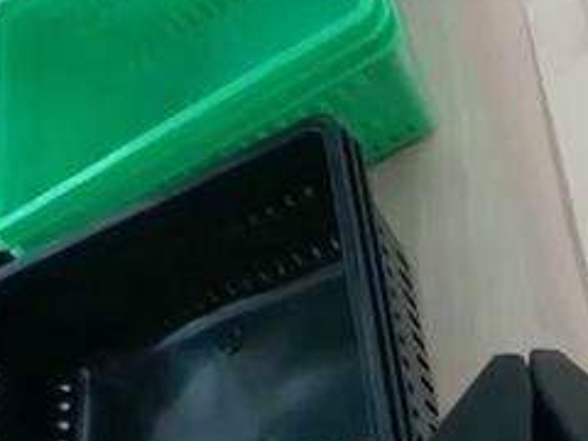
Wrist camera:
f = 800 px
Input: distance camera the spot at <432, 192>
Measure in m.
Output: 0.314
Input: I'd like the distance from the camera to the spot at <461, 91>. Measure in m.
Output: 0.337
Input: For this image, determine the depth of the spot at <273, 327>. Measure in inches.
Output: 10.7
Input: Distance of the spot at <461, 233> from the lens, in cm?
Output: 30.1
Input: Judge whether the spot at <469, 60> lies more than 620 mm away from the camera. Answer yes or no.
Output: no
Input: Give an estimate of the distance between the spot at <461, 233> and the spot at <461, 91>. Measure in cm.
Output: 7.0
